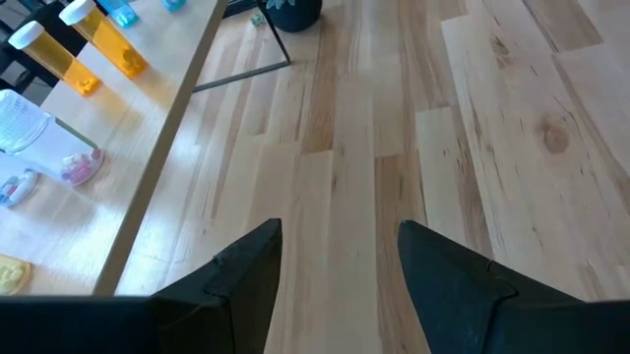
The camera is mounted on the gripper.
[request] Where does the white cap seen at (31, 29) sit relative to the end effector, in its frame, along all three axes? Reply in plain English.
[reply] 241 mm left, 82 mm up and 183 mm forward to reach the white cap seen at (31, 29).
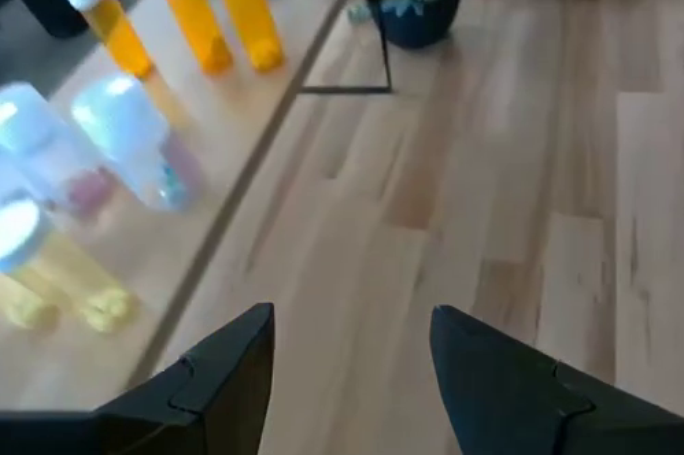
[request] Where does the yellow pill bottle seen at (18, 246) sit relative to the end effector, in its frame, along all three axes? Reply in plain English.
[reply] 109 mm left, 7 mm up and 39 mm forward to reach the yellow pill bottle seen at (18, 246).
